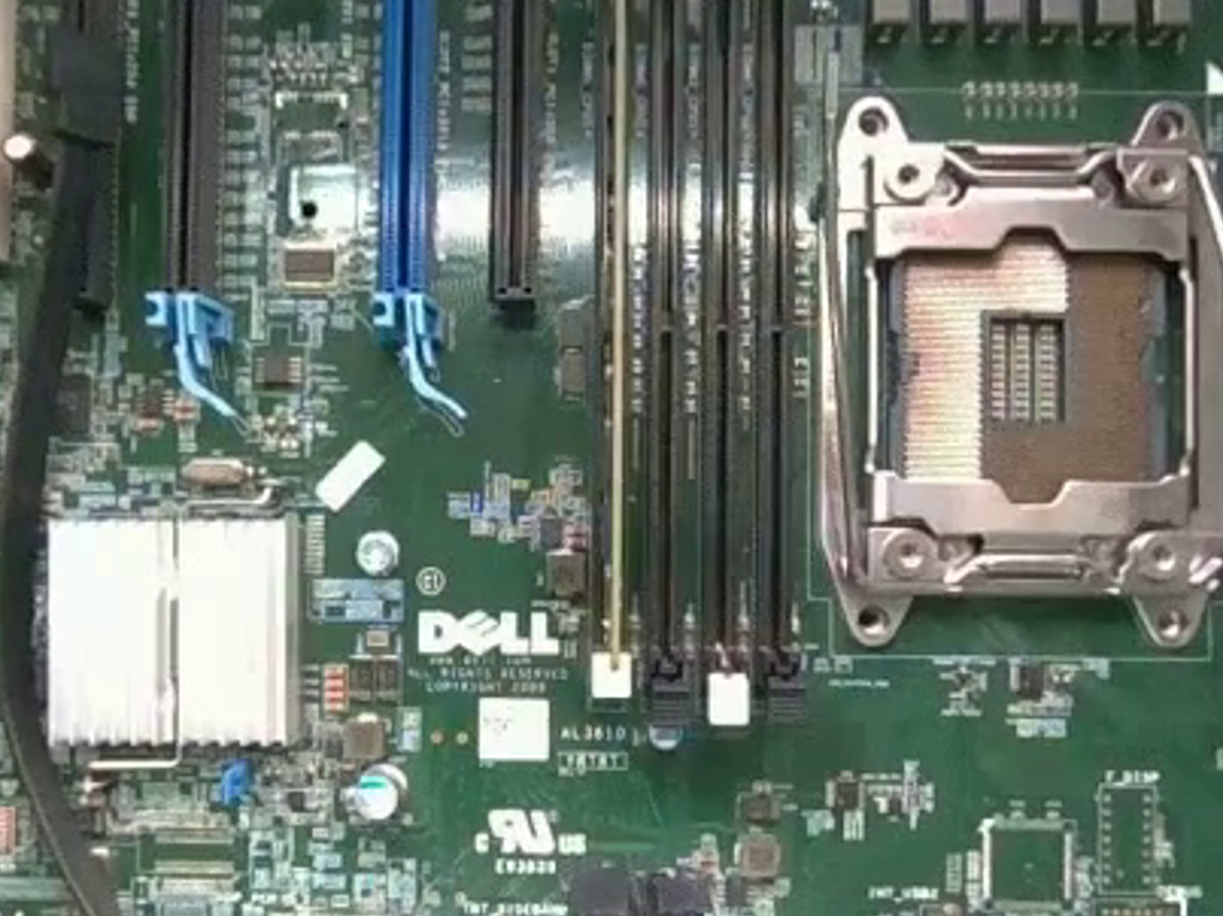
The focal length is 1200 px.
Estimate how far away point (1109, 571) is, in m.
0.22
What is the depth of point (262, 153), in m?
0.23
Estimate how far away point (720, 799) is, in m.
0.22
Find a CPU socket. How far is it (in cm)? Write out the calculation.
Pixel: (1024, 301)
Edge pixels: (1028, 594), (1033, 145)
Apparent span = √((1033 − 1028)² + (594 − 145)²) = 449 px
Physical span ≈ 8.4 cm
Distance from the camera = focal length × physical span / apparent span = 1200 × 8.4 / 449 = 22.4 cm
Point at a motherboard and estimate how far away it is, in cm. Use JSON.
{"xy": [687, 404], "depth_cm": 22.4}
